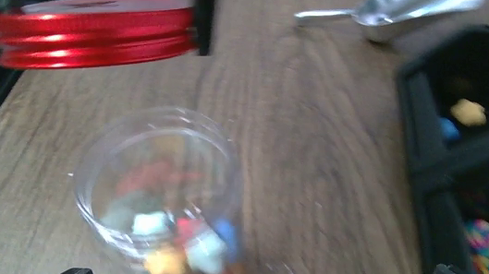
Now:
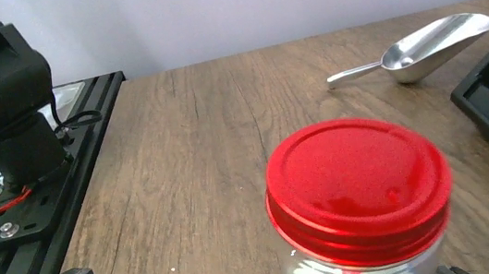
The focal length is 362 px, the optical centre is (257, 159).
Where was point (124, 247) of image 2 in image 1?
[36, 141]
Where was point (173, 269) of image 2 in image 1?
[70, 175]
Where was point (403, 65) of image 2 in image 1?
[377, 20]
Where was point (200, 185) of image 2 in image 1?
[126, 98]
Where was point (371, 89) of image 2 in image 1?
[337, 37]
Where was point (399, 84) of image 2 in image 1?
[367, 40]
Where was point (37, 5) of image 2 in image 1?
out of view
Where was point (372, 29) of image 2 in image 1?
out of view
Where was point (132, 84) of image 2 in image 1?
out of view
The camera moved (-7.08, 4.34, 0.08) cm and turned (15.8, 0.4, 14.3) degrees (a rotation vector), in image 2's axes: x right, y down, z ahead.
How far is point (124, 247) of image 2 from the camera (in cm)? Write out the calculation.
Same point in image 1: (36, 141)
Lens distortion: small
Without the rotation = (36, 141) rotated by (-15.8, -0.4, -14.3) degrees = (37, 301)
Disparity in x = 37 - 124 = -87 px
Pixels from centre = 37 - 257 = -220 px
Depth = (focal length × move right - pixels from centre × move ahead) / disparity = (362 × (-7.08) - (-220) × 0.08) / (-87) = (-2562.96 - (-17.6)) / (-87) = -2545.36 / (-87) = 29.3 cm
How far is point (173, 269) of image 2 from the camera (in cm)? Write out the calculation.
Same point in image 1: (70, 175)
Lens distortion: small
Without the rotation = (70, 175) rotated by (-15.8, -0.4, -14.3) degrees = (77, 329)
Disparity in x = 77 - 173 = -96 px
Pixels from centre = 77 - 257 = -180 px
Depth = (focal length × move right - pixels from centre × move ahead) / disparity = (362 × (-7.08) - (-180) × 0.08) / (-96) = (-2562.96 - (-14.4)) / (-96) = -2548.56 / (-96) = 26.5 cm
